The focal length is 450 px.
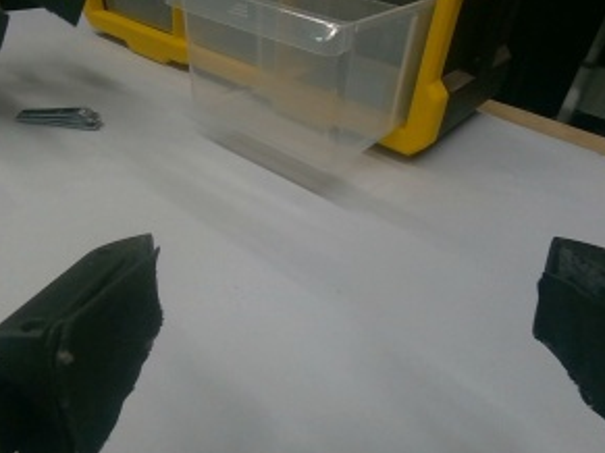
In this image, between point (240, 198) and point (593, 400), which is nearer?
point (593, 400)

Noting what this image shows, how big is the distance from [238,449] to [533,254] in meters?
0.186

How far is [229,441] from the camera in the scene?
0.491ft

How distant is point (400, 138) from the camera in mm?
303

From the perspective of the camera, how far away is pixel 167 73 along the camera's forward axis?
409mm

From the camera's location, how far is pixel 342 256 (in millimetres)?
230

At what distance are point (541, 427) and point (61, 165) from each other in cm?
28.2

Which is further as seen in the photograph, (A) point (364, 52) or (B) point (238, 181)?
(B) point (238, 181)

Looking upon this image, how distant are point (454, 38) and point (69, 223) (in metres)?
0.243

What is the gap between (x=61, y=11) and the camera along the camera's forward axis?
0.314 metres

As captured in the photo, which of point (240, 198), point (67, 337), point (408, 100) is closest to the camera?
point (67, 337)

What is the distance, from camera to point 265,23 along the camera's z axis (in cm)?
21.6

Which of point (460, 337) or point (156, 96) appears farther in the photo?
point (156, 96)

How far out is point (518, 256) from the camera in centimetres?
24.3

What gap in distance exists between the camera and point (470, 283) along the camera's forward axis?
0.223 metres

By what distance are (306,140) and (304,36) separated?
0.059 m

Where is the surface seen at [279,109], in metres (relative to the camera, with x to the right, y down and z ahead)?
(-0.013, -0.065, 0.251)

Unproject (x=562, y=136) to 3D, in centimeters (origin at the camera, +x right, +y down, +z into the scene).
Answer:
(24.3, -8.4, 42.2)

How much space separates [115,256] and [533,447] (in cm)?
15.6

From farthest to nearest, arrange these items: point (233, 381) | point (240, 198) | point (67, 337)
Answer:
1. point (240, 198)
2. point (233, 381)
3. point (67, 337)

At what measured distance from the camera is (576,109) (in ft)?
4.801

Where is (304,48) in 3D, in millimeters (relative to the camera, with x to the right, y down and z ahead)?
(1, -81, 206)

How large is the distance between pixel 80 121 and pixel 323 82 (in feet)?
0.602
